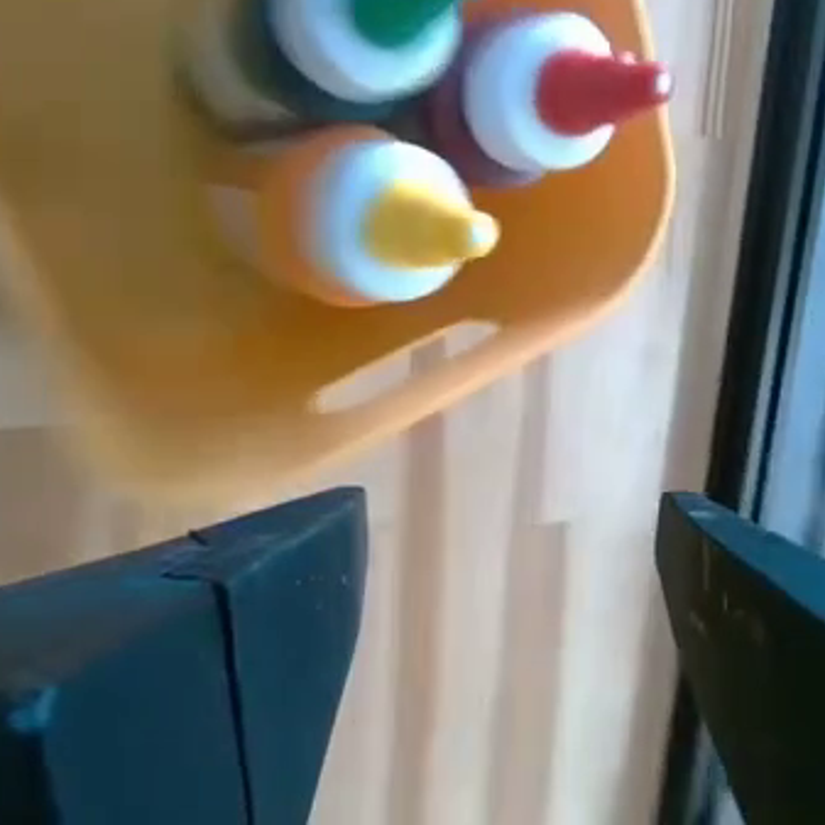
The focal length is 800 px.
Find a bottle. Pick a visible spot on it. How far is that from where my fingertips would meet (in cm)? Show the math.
Where the fingertips would meet: at (524, 521), depth ≈ 10.9 cm
Bottle: at (343, 211), depth ≈ 14.1 cm
Ahead = object depth − fingertip depth = 14.1 − 10.9 = 3.2 cm
Right of the fingertips ≈ -2.9 cm
Down from the fingertips ≈ -5.0 cm
Total distance = √(ahead² + right² + down²) = √(3.2² + (-2.9)² + (-5.0)²) = 6.6 cm
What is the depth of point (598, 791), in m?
0.357
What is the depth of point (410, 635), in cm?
28.4
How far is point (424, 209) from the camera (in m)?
0.139
